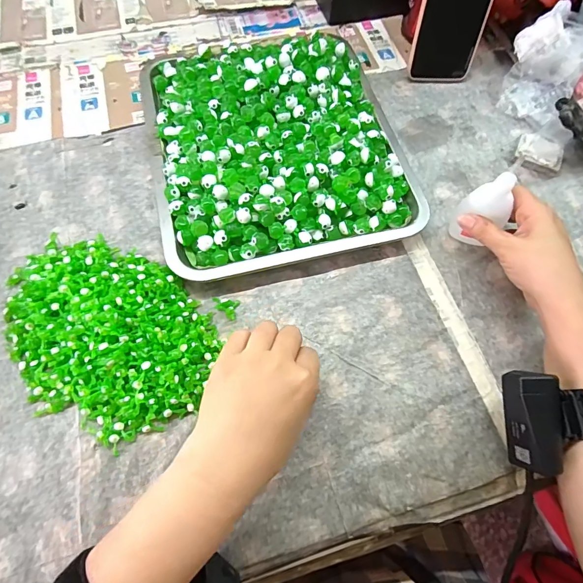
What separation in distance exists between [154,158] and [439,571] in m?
0.488

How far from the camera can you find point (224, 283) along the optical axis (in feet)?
1.142

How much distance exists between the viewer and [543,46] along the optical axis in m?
0.416

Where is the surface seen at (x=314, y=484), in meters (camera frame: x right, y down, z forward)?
(0.018, 0.149, 0.281)

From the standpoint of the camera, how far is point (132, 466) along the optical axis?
0.932 ft

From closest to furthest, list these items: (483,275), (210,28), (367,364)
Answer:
(367,364) → (483,275) → (210,28)

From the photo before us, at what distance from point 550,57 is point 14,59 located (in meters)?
0.647

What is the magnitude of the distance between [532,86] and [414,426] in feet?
1.394

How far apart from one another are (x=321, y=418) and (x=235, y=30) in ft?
1.670

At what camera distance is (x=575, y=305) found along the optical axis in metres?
0.277

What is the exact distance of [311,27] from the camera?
0.506 meters

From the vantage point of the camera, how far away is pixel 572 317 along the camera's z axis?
278 millimetres

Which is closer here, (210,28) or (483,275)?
(483,275)

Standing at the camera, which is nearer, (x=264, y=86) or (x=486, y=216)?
(x=486, y=216)

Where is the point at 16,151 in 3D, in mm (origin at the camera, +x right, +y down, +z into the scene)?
(-306, -156, 405)

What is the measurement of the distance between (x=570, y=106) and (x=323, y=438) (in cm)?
40.6

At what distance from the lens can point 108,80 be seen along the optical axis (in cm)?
45.1

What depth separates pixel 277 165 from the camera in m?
0.362

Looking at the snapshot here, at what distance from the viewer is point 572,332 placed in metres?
0.277

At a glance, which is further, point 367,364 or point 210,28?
point 210,28

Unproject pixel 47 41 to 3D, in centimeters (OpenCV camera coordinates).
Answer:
(-31.6, -32.5, 47.3)

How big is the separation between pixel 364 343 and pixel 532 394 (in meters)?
0.128

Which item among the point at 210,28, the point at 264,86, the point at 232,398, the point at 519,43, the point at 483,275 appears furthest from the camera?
the point at 210,28
